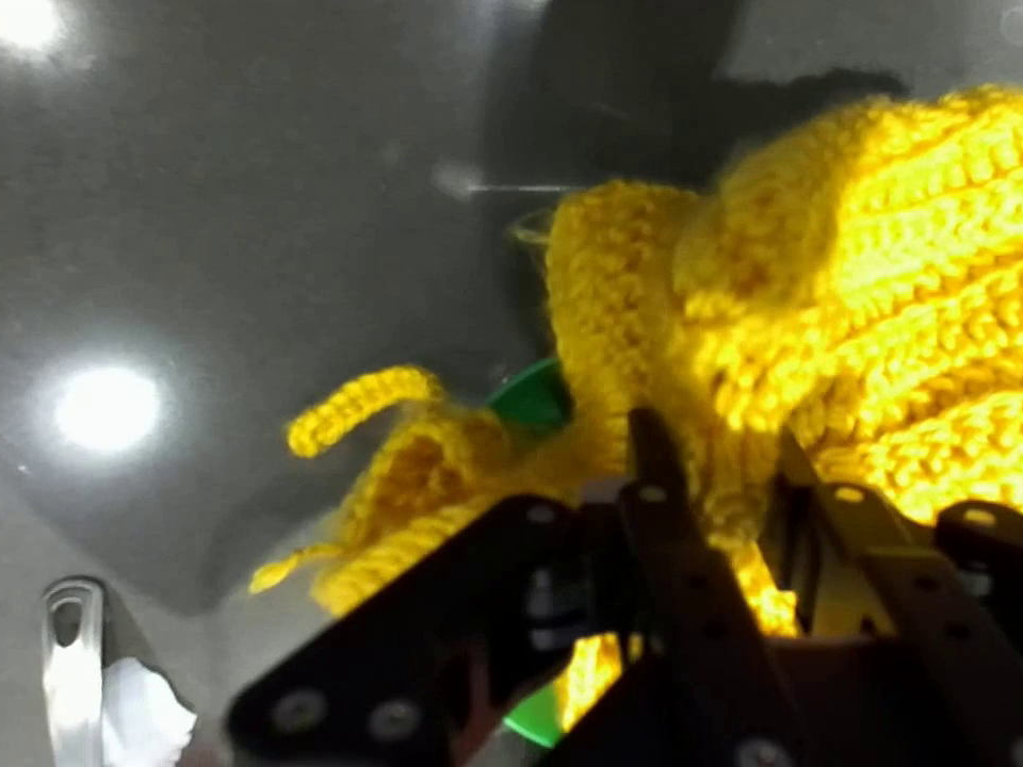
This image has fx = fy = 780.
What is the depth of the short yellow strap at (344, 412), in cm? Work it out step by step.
Real size ≈ 5.0 cm
Edges: (288, 439), (431, 373)
Apparent size = √((431 − 288)² + (439 − 373)²) = 157 px
Distance from the camera = focal length × real size ÷ apparent size = 780 × 5.0 ÷ 157 = 24.8 cm
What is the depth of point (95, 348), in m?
0.24
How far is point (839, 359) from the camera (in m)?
0.16
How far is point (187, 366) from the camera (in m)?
0.24
